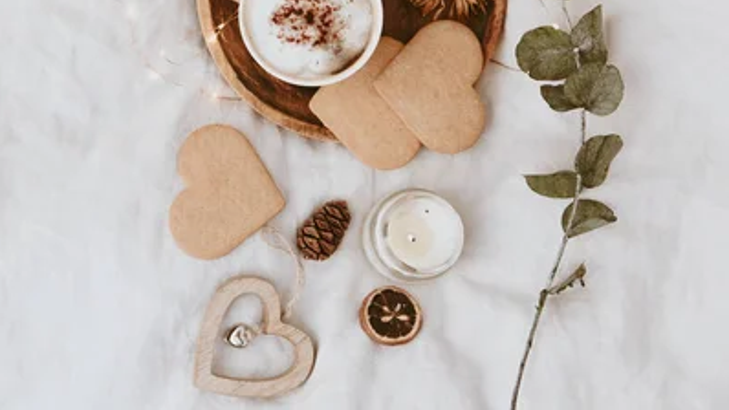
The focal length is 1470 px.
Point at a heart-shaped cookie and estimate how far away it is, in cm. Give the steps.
Location: (220, 193)
Edge pixels: (209, 258), (231, 129)
Apparent size = sqrt((231 - 209)**2 + (258 - 129)**2) = 131 px
Real size ~ 8.7 cm
Distance = focal length * real size / apparent size = 1470 * 8.7 / 131 = 97.6 cm
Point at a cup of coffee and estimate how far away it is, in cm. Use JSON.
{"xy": [308, 13], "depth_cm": 94.8}
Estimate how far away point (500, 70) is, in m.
0.974
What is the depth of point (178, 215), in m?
0.964
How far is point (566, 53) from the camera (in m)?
0.916
